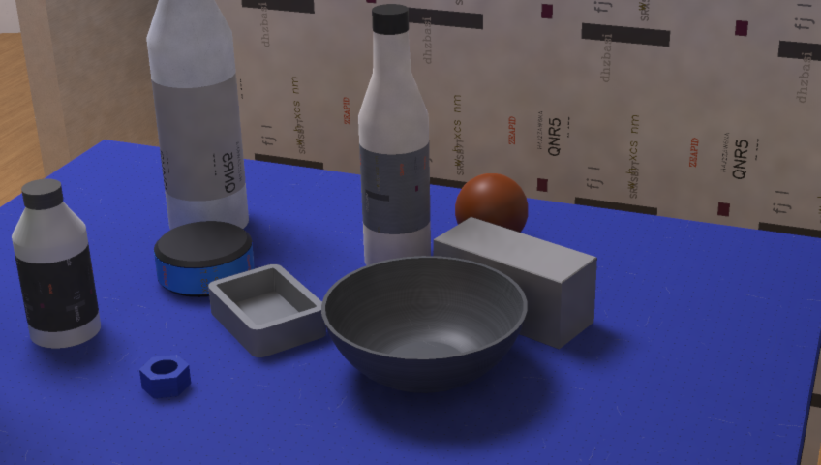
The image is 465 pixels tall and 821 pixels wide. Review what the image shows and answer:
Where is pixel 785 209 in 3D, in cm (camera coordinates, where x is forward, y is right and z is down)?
(143.8, 42.9, -2.6)

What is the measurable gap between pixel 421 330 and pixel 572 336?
120 mm

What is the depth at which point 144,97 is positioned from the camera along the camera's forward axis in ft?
10.87

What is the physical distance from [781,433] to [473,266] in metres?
0.27

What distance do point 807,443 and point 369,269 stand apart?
79.9 centimetres

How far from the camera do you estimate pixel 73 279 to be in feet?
3.25

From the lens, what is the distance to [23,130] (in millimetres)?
3745

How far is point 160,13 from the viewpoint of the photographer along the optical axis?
109.9 cm

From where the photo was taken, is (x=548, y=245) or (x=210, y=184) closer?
(x=548, y=245)

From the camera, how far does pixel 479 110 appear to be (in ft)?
5.00

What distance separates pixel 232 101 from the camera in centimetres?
114.0

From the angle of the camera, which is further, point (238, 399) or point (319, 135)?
point (319, 135)

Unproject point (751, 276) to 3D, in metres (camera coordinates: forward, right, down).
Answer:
(1.089, 0.295, 0.038)

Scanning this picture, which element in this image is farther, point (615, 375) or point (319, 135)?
point (319, 135)

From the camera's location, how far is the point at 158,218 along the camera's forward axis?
121.9 cm

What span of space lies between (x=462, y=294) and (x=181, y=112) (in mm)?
311

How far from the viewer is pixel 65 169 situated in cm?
133.2
